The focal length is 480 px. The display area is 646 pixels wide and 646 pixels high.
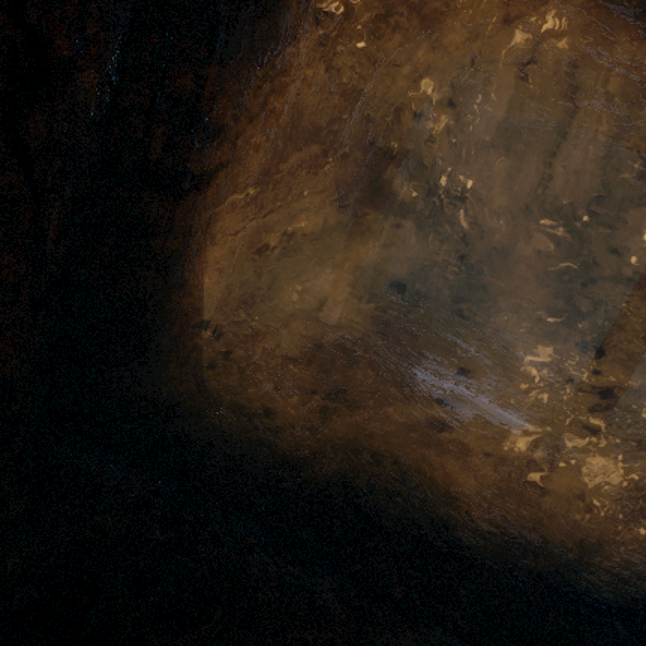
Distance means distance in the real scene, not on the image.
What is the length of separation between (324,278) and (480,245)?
4529mm

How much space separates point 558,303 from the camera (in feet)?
37.0

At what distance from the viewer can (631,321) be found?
6217 millimetres

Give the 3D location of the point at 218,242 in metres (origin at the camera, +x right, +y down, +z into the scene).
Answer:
(-1.06, -0.83, 4.97)

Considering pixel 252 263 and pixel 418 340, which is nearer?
pixel 252 263

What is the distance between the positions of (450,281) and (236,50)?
912 centimetres

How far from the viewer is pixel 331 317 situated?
7573mm

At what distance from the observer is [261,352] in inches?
223

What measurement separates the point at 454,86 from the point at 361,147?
3898 millimetres

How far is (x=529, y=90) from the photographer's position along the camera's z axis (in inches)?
285

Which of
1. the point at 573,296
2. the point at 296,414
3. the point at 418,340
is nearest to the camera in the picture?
the point at 296,414

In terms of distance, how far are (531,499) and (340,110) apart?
15.7 ft

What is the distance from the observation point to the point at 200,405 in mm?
4184

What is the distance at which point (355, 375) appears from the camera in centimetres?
572

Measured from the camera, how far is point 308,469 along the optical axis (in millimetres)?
3946

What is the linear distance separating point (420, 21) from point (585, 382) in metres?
5.33

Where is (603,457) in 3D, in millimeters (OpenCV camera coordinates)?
(3836, 1848, 6343)

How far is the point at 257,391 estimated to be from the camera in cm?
479

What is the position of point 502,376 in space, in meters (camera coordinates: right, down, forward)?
(3.06, 0.91, 7.97)

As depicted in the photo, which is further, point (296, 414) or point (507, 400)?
point (507, 400)

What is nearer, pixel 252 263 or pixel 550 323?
pixel 252 263

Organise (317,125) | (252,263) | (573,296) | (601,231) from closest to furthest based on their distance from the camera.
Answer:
(317,125)
(252,263)
(601,231)
(573,296)

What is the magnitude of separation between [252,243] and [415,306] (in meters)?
5.34
